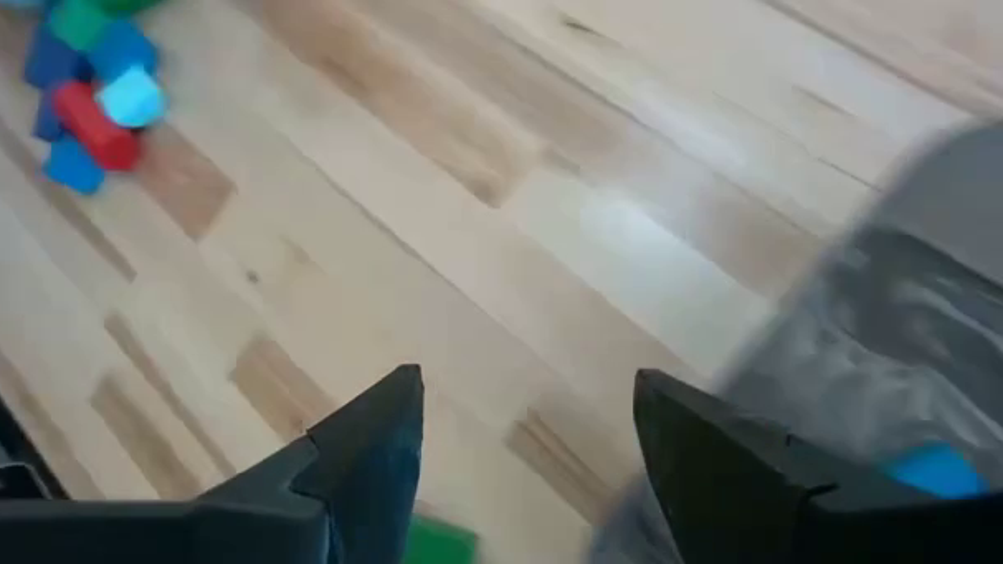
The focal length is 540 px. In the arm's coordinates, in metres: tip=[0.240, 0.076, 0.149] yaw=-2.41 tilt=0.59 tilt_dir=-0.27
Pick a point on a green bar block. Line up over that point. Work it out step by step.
Green bar block: pixel (443, 544)
Spot straight below the gripper: (615, 376)
Offset right in the image ≈ -0.082 m
Offset up in the image ≈ -0.082 m
Image right, in the arm's axes = (cos(yaw), sin(yaw)) = (cos(-2.41), sin(-2.41)) = (-0.744, -0.668)
Image up, in the arm's axes = (-sin(yaw), cos(yaw)) = (0.668, -0.744)
Move = offset right × image right + offset up × image up = -0.082 × (-0.744, -0.668) + (-0.082) × (0.668, -0.744) = (0.006, 0.116) m
New position = tip + move = (0.240, 0.076) + (0.006, 0.116) = (0.246, 0.192) m
Distance to move = √(0.006² + 0.116²) = 0.116 m
Lined up before the move (within 0.02 m)? 0.116 ≥ 0.02, so no
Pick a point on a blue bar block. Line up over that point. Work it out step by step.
Blue bar block: pixel (123, 48)
Spot straight below the gripper: (615, 376)
Offset right in the image ≈ -0.309 m
Offset up in the image ≈ 0.213 m
Image right, in the arm's axes = (cos(yaw), sin(yaw)) = (cos(-2.41), sin(-2.41)) = (-0.744, -0.668)
Image up, in the arm's axes = (-sin(yaw), cos(yaw)) = (0.668, -0.744)
Move = offset right × image right + offset up × image up = -0.309 × (-0.744, -0.668) + 0.213 × (0.668, -0.744) = (0.372, 0.048) m
New position = tip + move = (0.240, 0.076) + (0.372, 0.048) = (0.612, 0.124) m
Distance to move = √(0.372² + 0.048²) = 0.375 m
Lined up before the move (within 0.02 m)? 0.375 ≥ 0.02, so no
